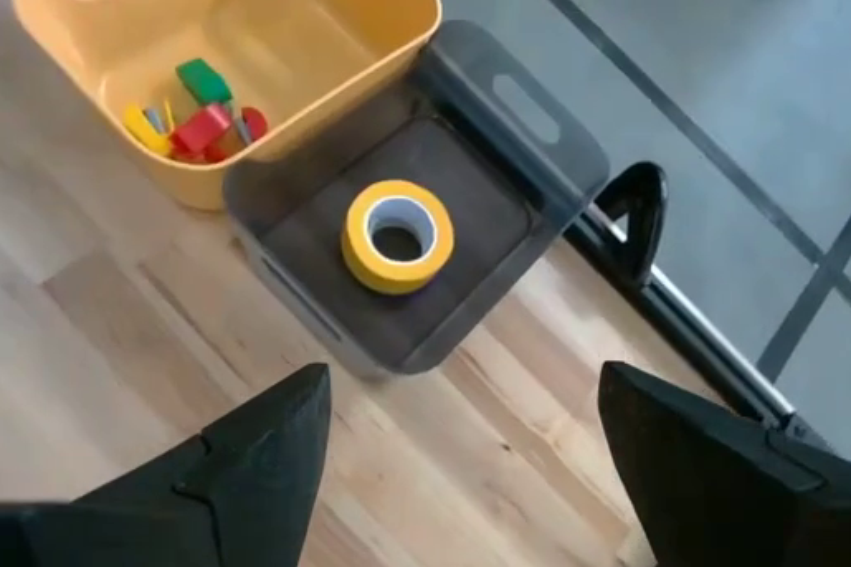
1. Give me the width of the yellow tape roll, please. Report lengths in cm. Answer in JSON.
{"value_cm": 6.5}
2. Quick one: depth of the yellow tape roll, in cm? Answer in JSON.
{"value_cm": 30.8}
